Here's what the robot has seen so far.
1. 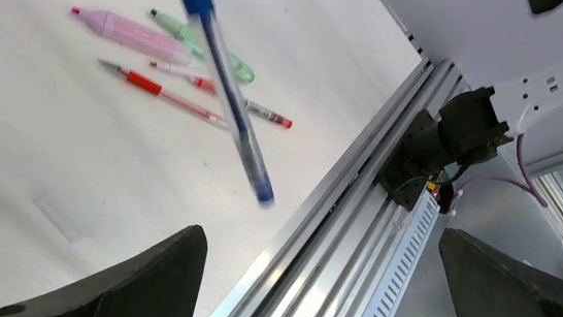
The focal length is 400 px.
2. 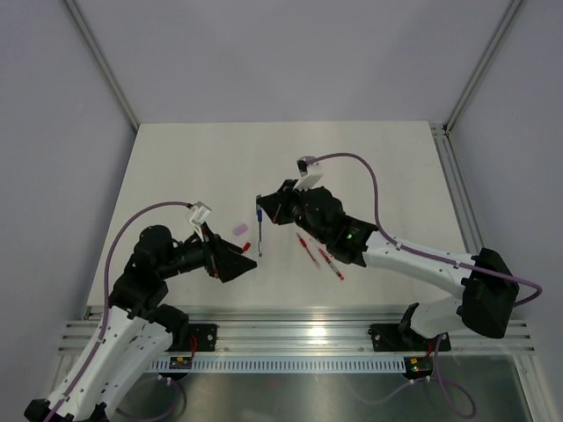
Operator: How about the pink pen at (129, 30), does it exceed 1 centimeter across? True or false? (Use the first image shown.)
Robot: true
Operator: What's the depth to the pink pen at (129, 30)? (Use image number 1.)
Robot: 36.0 centimeters
